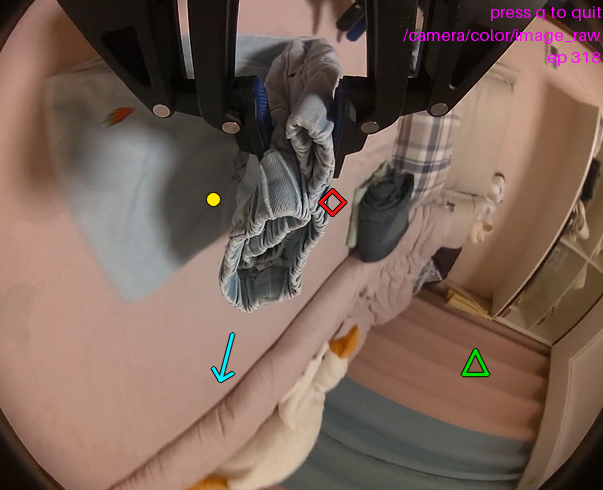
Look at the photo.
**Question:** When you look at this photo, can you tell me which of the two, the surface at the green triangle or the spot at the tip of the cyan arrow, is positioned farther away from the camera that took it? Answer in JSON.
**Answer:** {"result": "surface at the green triangle"}

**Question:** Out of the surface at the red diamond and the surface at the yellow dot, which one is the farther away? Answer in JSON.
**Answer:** {"result": "surface at the red diamond"}

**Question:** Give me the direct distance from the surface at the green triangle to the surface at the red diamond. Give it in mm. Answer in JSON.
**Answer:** {"result_mm": 1301}

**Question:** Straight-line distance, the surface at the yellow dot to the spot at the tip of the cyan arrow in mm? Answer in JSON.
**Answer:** {"result_mm": 293}

